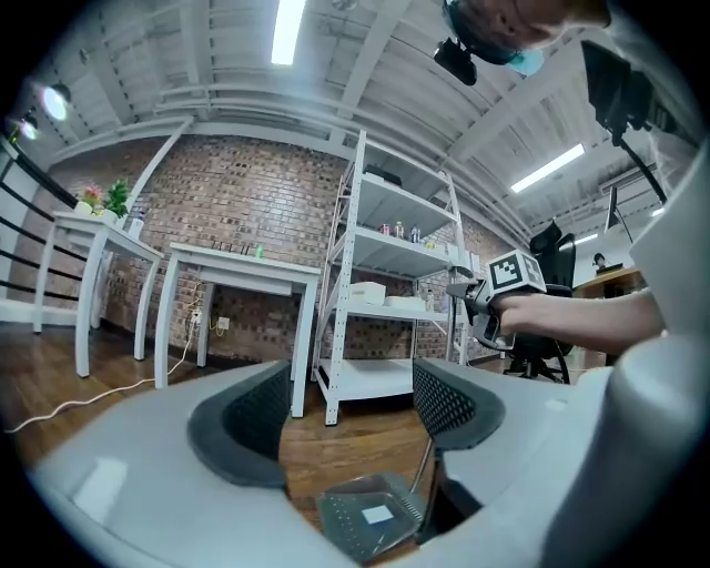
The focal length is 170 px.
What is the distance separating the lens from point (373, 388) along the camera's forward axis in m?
0.75

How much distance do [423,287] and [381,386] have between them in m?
1.28

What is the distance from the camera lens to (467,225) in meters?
2.43

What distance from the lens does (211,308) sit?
3.387 ft

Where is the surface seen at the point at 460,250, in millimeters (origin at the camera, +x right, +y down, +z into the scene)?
(860, -259, 1238)

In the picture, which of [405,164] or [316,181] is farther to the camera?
[316,181]

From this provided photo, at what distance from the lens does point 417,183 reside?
1.46 meters

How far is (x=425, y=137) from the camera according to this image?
1823mm

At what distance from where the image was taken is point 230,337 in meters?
1.06

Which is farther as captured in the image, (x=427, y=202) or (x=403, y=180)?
(x=403, y=180)

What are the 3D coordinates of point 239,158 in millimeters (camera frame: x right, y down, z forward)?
(-1232, -1299, 1302)

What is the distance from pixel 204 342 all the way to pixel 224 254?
0.82 metres

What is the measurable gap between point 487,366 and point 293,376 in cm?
236.9

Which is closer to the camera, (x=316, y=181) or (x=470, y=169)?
(x=316, y=181)

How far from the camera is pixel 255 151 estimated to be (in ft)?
4.52

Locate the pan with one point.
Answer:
[371, 519]

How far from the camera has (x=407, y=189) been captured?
1.56 metres

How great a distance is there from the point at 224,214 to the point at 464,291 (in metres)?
1.75
